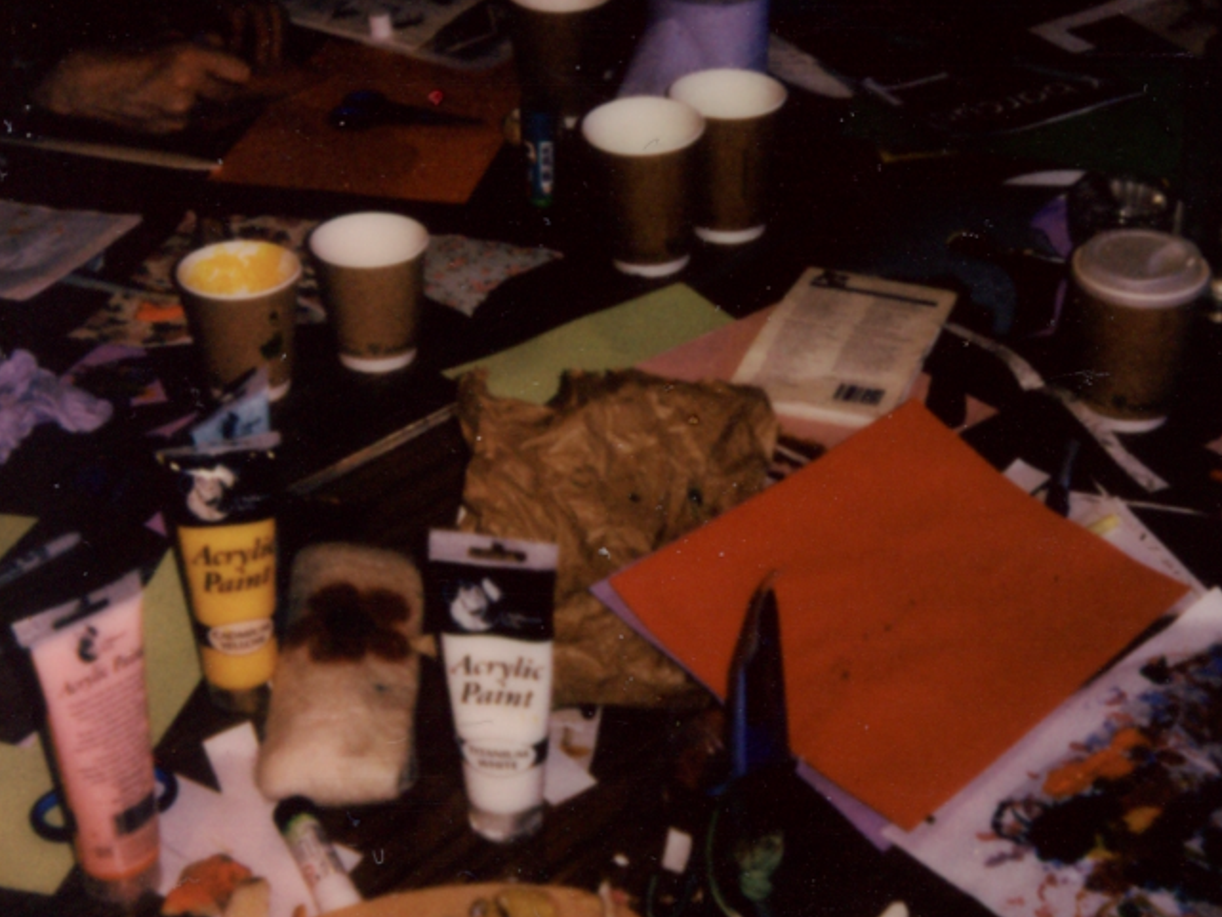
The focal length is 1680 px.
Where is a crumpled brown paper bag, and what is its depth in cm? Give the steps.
Location: (609, 498)
Edges: (582, 702), (630, 370)
Size in the image = √((630 - 582)² + (702 - 370)²) = 335 px
Actual size ≈ 17.2 cm
Depth = focal length × actual size / size in the image = 1680 × 17.2 / 335 = 86.3 cm
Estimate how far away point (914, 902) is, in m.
0.734
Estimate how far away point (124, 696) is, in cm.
72.1
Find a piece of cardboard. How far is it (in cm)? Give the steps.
Location: (900, 611)
Edges: (611, 582), (1156, 618)
Size in the image = √((1156 - 611)² + (618 - 582)²) = 546 px
Actual size ≈ 28.1 cm
Depth = focal length × actual size / size in the image = 1680 × 28.1 / 546 = 86.5 cm
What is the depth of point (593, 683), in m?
0.825
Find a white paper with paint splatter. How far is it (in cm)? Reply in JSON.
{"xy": [1215, 816], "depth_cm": 76.9}
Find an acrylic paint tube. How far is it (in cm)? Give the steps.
Location: (101, 733)
Edges: (82, 597), (126, 904)
Size in the image = √((126 - 82)² + (904 - 597)²) = 310 px
Actual size ≈ 13.2 cm
Depth = focal length × actual size / size in the image = 1680 × 13.2 / 310 = 71.5 cm
